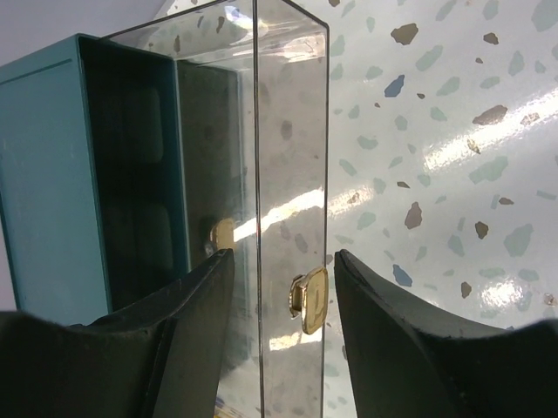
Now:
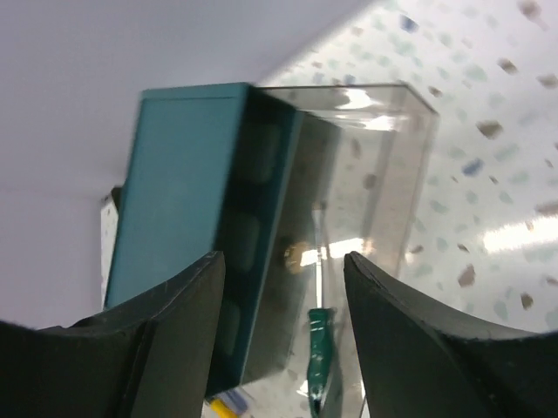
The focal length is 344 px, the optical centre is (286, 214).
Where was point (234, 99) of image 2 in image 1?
[73, 62]
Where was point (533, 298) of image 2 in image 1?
[487, 224]
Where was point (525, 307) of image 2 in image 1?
[481, 237]
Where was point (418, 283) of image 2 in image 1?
[363, 235]
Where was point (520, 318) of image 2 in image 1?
[478, 249]
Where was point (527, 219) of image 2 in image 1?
[465, 135]
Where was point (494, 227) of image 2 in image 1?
[432, 152]
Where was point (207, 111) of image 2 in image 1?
[51, 85]
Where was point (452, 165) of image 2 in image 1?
[372, 88]
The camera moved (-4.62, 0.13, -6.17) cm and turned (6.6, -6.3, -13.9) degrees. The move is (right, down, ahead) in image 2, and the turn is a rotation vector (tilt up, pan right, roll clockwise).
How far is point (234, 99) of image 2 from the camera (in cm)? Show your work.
Match in image 1: (73, 62)
Lens distortion: small
With the camera's turn undone = (73, 62) rotated by (-6.6, 6.3, 13.9) degrees = (164, 76)
Disparity in x = 164 - 234 = -70 px
Pixels from centre = 164 - 286 = -122 px
Depth = (focal length × move right - pixels from centre × move ahead) / disparity = (344 × (-4.62) - (-122) × (-6.17)) / (-70) = (-1589.28 - 752.74) / (-70) = -2342.02 / (-70) = 33.5 cm
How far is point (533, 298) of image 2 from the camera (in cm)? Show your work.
Match in image 1: (487, 224)
Lens distortion: small
With the camera's turn undone = (487, 224) rotated by (-6.6, 6.3, 13.9) degrees = (531, 324)
Disparity in y = 324 - 298 = 26 px
Pixels from centre = 324 - 214 = 110 px
Depth = (focal length × move down - pixels from centre × move ahead) / disparity = (344 × 0.13 - 110 × (-6.17)) / 26 = (44.72 - (-678.7)) / 26 = 723.42 / 26 = 27.8 cm
